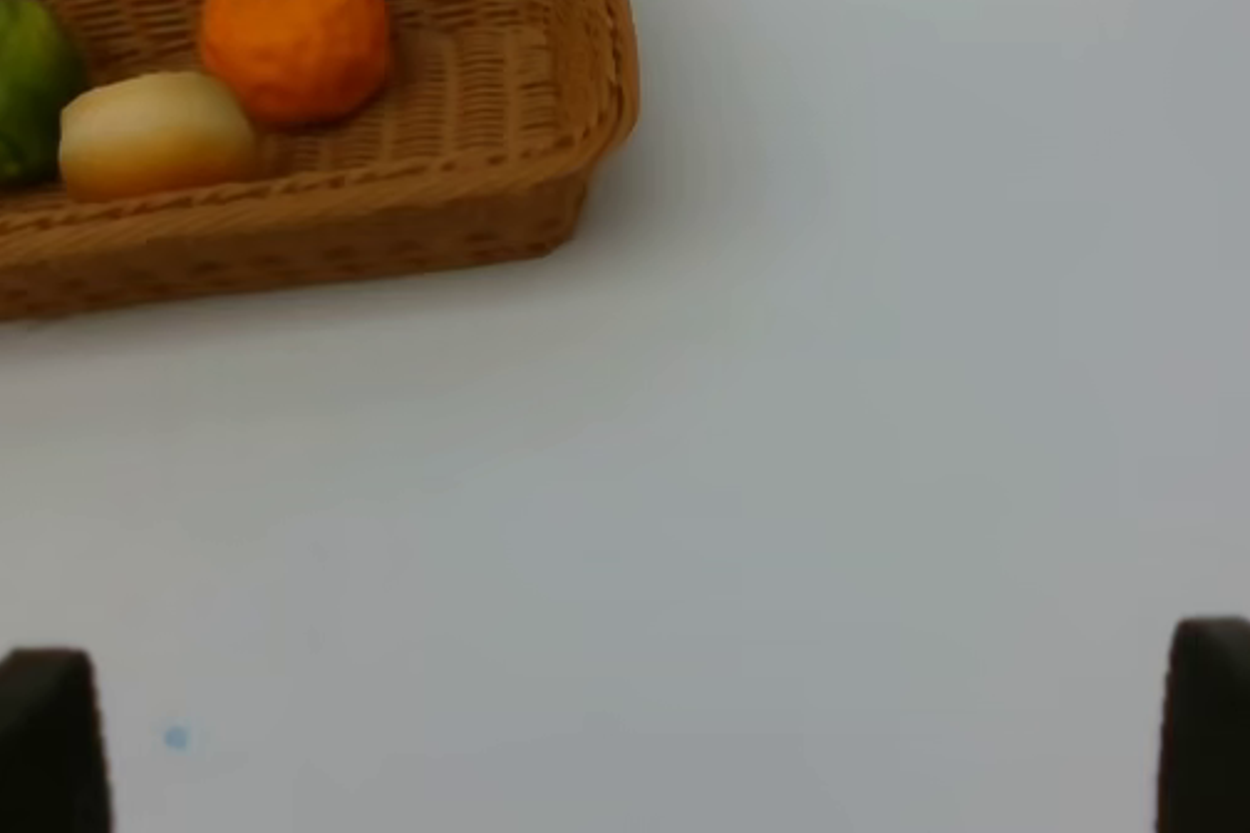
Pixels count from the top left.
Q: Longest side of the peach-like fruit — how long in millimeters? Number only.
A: 64
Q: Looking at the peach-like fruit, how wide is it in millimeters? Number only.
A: 39
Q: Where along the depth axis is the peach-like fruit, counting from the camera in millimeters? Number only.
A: 505
